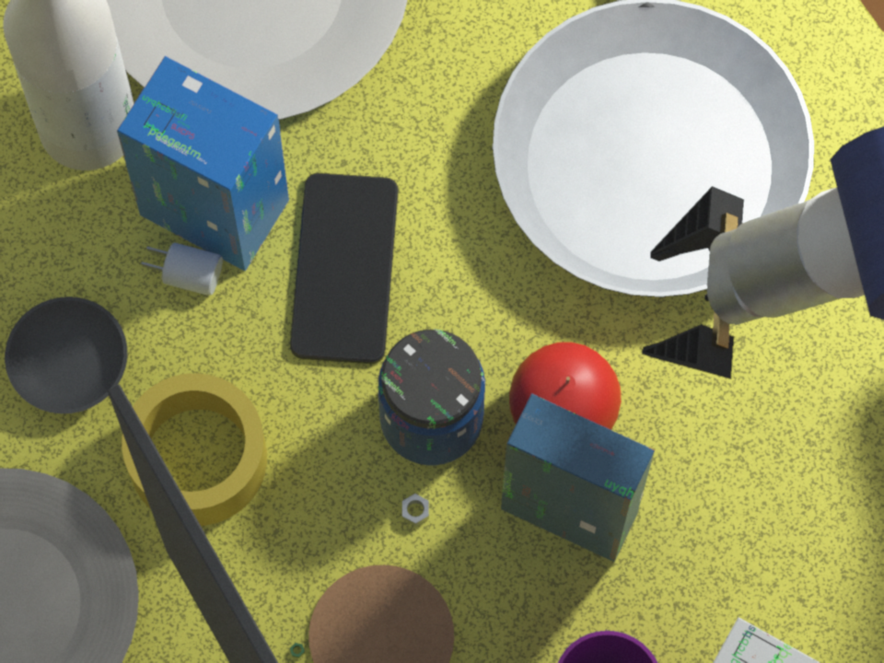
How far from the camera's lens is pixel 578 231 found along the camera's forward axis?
2.129m

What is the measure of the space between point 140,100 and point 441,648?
1.465 ft

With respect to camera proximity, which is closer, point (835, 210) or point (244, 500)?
point (835, 210)

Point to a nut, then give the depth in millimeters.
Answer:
[419,501], 2058 millimeters

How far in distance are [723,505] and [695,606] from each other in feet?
0.259

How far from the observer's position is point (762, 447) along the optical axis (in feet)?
6.824

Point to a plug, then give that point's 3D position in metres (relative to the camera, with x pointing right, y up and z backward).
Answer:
[189, 268], at (-0.188, 0.047, -2.093)

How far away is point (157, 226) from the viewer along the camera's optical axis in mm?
2133

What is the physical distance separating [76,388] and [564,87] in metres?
0.437

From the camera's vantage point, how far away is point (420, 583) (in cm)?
204.3

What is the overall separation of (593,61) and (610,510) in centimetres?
40.8

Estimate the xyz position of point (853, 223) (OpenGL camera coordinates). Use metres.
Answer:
(0.246, 0.065, -1.686)

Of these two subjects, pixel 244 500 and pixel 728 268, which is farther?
pixel 244 500

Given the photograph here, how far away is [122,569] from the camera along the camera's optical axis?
203.6 centimetres

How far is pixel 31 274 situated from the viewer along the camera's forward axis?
2.121m

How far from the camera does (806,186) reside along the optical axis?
2.097 metres

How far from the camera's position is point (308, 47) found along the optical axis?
2.176m

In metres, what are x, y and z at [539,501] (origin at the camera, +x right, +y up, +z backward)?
(0.069, -0.120, -1.995)
